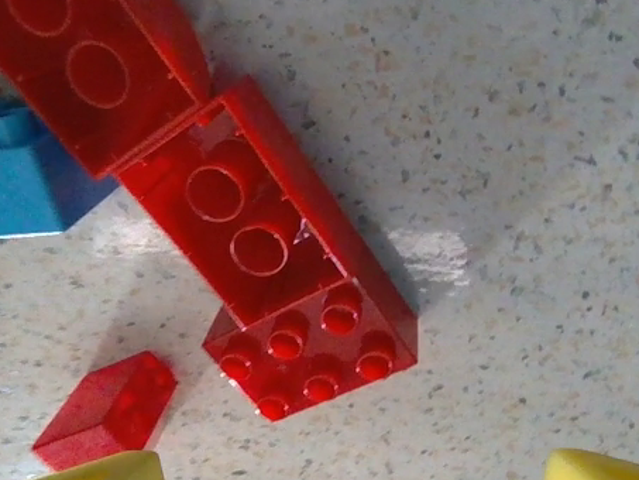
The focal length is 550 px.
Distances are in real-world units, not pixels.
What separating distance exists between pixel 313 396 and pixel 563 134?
0.288 ft

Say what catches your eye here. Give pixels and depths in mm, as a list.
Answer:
- long red brick (244, 218): 127 mm

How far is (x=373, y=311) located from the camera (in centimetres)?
13.0

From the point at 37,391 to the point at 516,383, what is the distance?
159mm

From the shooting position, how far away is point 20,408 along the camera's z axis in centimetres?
19.6

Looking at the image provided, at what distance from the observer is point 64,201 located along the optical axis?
0.119 m

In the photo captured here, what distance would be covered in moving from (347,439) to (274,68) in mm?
120

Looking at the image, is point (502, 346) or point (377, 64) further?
point (502, 346)

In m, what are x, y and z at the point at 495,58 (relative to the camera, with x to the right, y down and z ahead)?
(0.038, -0.039, 0.120)

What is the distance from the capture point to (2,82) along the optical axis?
0.451 feet

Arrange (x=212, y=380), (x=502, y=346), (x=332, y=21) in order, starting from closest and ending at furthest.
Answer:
(x=332, y=21) → (x=502, y=346) → (x=212, y=380)

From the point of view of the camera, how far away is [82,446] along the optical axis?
0.500 feet

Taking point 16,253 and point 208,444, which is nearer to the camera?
point 16,253

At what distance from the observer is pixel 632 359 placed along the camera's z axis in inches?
5.90

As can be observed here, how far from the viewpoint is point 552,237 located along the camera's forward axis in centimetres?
13.7

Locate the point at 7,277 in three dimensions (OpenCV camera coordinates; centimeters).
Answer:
(-9.3, 1.1, 16.8)

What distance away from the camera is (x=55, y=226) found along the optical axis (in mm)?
118

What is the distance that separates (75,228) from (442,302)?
4.08 inches
